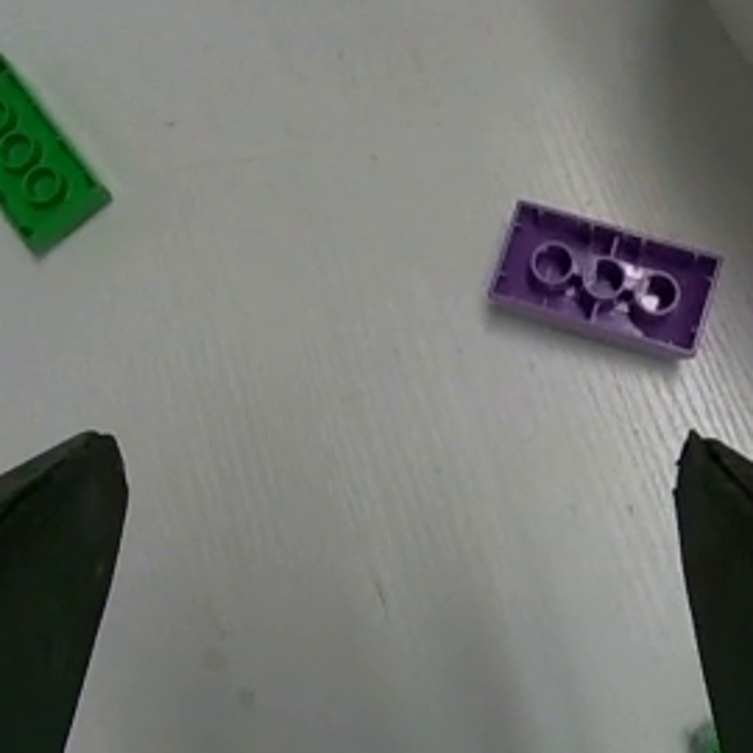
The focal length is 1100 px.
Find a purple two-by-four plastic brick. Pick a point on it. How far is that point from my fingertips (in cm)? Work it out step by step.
Where the fingertips would meet: pixel (398, 464), depth ≈ 14.9 cm
Purple two-by-four plastic brick: pixel (589, 277), depth ≈ 32.8 cm
Forward = object depth - fingertip depth = 32.8 - 14.9 = 17.9 cm
Right of the fingertips ≈ 5.0 cm
Down from the fingertips ≈ -3.6 cm
Total distance = √(forward² + right² + down²) = √(17.9² + 5.0² + (-3.6)²) = 18.9 cm
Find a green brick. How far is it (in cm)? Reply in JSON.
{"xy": [32, 171], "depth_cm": 36.3}
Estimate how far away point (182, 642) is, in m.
0.341
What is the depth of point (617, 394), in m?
0.340
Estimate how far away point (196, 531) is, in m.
0.346
